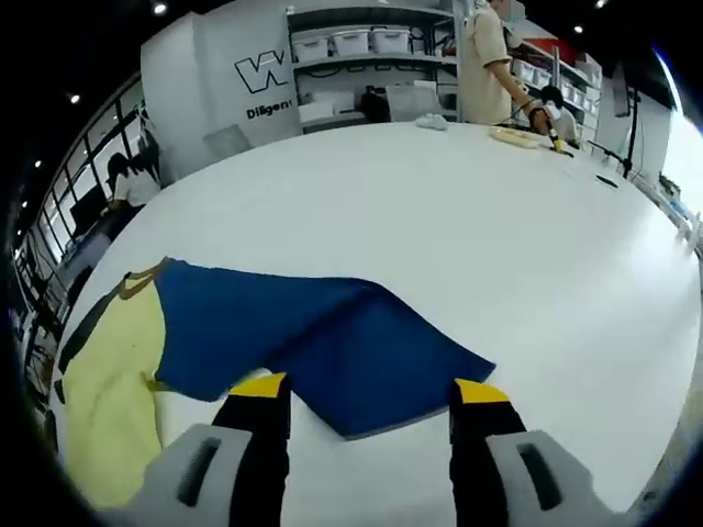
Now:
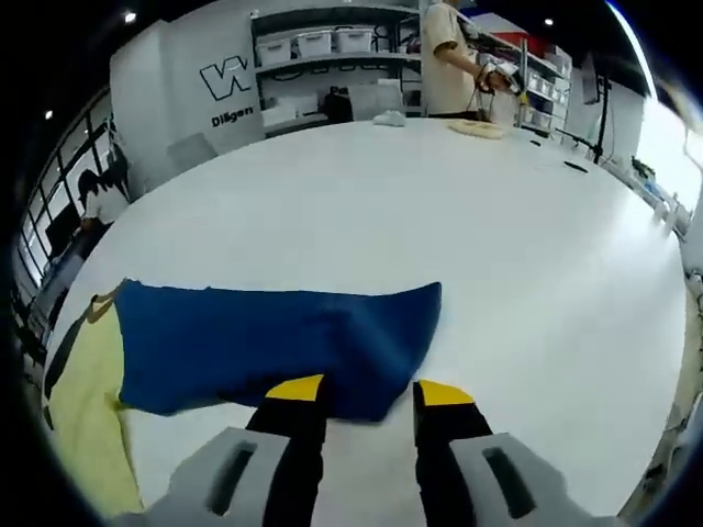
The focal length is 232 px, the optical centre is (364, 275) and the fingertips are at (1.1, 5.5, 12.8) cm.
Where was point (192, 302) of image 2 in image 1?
[239, 284]
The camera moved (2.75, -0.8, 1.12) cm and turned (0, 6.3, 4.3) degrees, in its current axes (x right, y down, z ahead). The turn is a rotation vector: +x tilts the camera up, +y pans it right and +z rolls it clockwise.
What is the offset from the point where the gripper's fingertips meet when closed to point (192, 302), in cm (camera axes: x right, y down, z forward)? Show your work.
In image 1: (239, 284)
Lens distortion: too large to triangulate
Depth by eye ≈ 17.7 cm
Right of the camera ≈ -16.5 cm
Down from the camera ≈ 2.6 cm
Offset = (right, down, depth) − fingertips = (-16.5, 2.6, 17.7) − (1.1, 5.5, 12.8) = (-17.6, -2.9, 4.9) cm
Between the fingers? no
